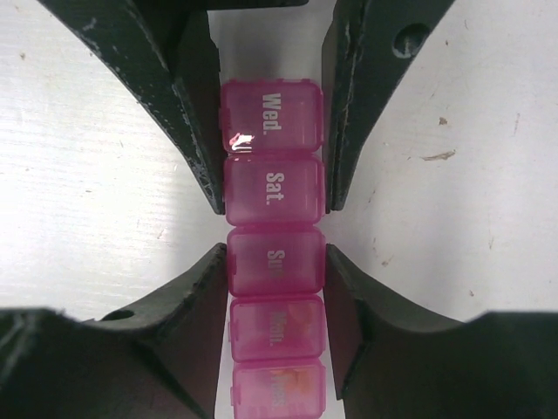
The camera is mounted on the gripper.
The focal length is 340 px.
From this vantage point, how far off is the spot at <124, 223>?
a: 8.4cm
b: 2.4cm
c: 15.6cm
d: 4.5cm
c
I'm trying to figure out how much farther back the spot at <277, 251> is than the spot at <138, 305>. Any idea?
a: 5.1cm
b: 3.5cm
a
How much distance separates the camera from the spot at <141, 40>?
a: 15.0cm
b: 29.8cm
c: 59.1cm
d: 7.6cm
d
